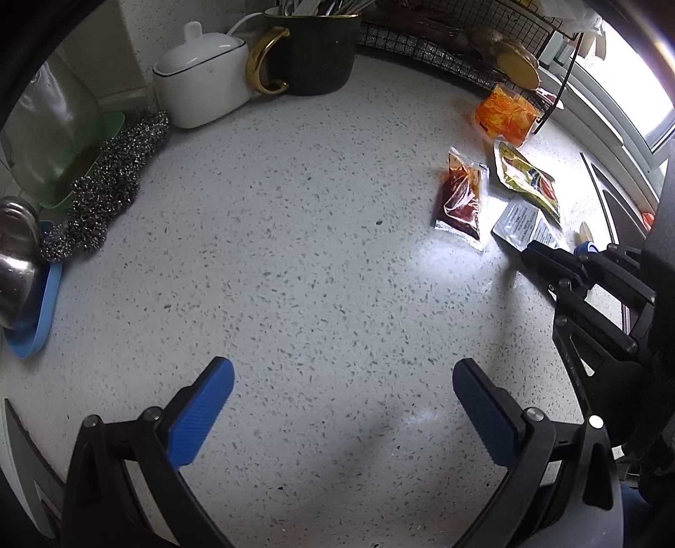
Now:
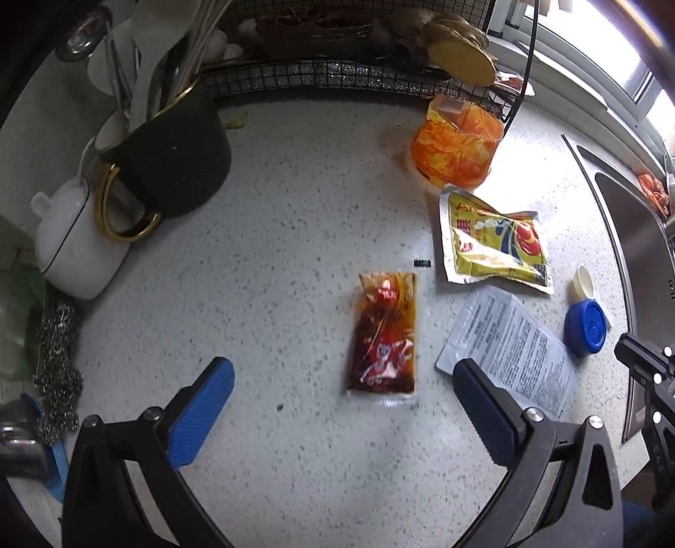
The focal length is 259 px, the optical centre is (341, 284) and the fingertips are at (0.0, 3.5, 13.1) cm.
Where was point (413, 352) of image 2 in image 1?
[479, 213]
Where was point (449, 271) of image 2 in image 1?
[500, 177]
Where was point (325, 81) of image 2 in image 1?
[421, 55]
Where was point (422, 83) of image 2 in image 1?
[487, 78]
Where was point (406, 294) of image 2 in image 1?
[473, 181]
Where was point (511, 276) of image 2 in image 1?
[537, 201]
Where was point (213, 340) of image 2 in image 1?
[326, 168]
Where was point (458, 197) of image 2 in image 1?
[505, 146]
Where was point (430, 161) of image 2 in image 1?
[491, 118]
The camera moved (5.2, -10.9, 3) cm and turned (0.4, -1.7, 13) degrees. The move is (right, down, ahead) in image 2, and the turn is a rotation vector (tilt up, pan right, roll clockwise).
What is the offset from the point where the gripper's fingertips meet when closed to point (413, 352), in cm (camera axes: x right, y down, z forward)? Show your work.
Same point in image 1: (479, 213)
Lens distortion: too large to triangulate
Depth by eye ≈ 13.1 cm
Right of the camera ≈ 3.8 cm
Down from the camera ≈ 3.6 cm
Offset = (right, down, depth) - fingertips = (3.8, 3.6, 13.1) - (0.0, 3.5, 13.1) = (3.8, 0.1, 0.0) cm
Would the fingertips close on that exact spot? maybe
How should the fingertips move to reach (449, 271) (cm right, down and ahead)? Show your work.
Same point in image 1: (500, 177)
Lens distortion: too large to triangulate
Depth by eye ≈ 14.2 cm
Right of the camera ≈ 6.3 cm
Down from the camera ≈ -0.8 cm
Offset = (right, down, depth) - fingertips = (6.3, -0.8, 14.2) - (0.0, 3.5, 13.1) = (6.3, -4.3, 1.1) cm
Would the fingertips close on that exact spot? no
